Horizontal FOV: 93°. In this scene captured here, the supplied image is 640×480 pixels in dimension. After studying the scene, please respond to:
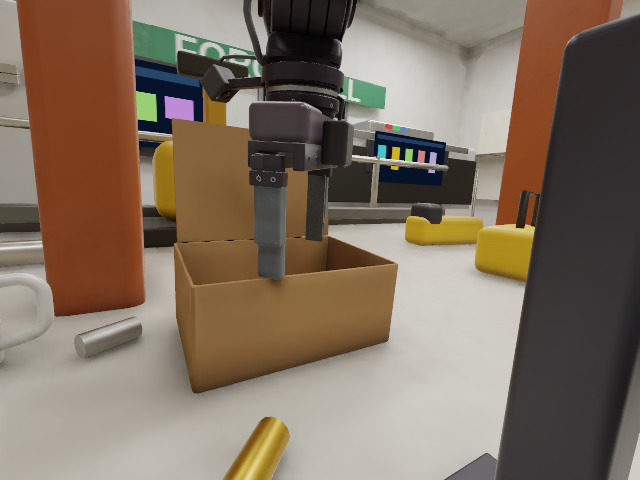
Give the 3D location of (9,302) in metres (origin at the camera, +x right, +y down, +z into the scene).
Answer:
(-0.396, 0.080, 0.390)

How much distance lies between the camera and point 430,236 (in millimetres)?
924

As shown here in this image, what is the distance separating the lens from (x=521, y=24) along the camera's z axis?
17.287ft

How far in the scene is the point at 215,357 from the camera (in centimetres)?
23.6

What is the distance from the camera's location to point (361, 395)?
0.244 m

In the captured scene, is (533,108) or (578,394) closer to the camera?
(578,394)

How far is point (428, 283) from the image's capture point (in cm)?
55.5

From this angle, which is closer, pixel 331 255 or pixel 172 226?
pixel 331 255

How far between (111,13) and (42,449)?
40.7 cm

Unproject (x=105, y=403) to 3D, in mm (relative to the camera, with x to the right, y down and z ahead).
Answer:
(-156, 119, 222)

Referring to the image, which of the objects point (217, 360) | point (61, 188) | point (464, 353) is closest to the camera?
point (217, 360)

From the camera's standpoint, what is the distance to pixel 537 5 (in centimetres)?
100.1

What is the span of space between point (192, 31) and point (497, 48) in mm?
5346

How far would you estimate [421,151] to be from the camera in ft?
10.016

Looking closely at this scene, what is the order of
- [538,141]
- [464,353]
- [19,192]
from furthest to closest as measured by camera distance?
1. [19,192]
2. [538,141]
3. [464,353]

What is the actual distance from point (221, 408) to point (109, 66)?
374 mm

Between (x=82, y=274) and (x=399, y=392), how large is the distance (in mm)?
371

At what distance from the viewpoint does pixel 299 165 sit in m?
0.223

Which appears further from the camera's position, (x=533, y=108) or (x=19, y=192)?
(x=19, y=192)

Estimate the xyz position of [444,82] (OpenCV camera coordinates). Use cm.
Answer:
(245.4, -310.5, 602.9)

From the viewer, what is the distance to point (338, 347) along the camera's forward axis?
0.297m

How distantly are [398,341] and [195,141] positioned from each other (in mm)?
313

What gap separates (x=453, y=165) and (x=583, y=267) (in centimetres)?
362.2
